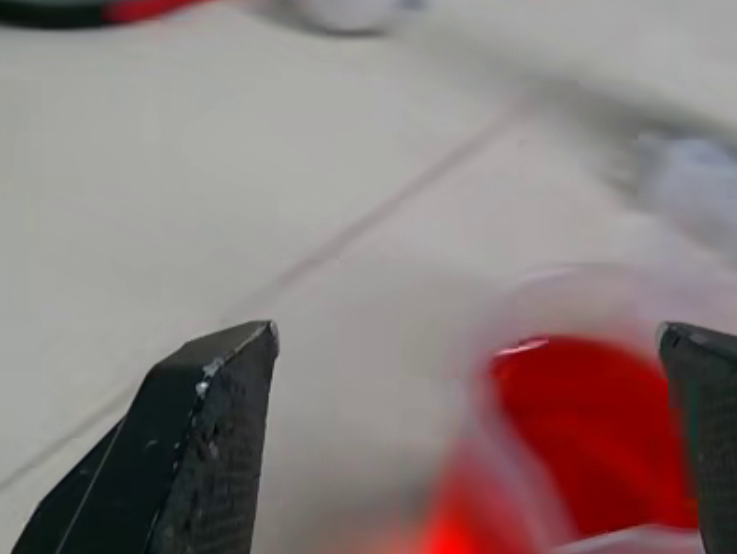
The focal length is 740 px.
distance from camera to the point at (258, 364)? -> 9.6 cm
The point at (90, 510) or the point at (243, 441), farther from camera? -> The point at (243, 441)
Hey, which is nearer the camera, the point at (55, 506) or the point at (704, 463)? -> The point at (55, 506)
What is the true 3D distance from the point at (243, 441) to the point at (269, 359)? -> 1.9 cm
The point at (269, 359) is how far from the camera? -> 10.3 cm
